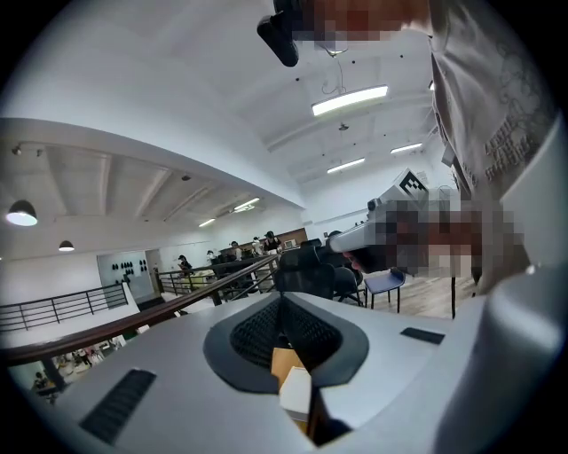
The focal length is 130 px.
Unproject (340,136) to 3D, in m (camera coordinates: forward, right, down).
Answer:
(3.110, 1.586, -2.510)

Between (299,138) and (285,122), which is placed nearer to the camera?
(285,122)

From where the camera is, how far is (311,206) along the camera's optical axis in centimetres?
508.8

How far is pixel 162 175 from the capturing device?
2498 mm

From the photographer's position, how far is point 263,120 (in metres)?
2.303

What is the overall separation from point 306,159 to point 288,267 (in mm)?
3873

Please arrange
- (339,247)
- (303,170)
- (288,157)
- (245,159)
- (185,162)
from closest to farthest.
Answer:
(339,247), (185,162), (245,159), (288,157), (303,170)

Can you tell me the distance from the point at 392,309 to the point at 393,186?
187.9cm

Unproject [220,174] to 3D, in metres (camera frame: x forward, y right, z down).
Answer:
(1.384, -0.707, -0.600)

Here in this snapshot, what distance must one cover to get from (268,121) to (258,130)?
298 millimetres

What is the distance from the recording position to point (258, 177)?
2135 mm

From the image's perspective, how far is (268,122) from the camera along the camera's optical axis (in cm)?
240.3

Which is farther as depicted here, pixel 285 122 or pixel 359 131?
pixel 359 131

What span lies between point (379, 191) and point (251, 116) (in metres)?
4.788

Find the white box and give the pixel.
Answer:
[295,392]

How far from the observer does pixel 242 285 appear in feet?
9.188

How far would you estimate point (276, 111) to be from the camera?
2157 millimetres

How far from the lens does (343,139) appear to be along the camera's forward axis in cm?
326.3
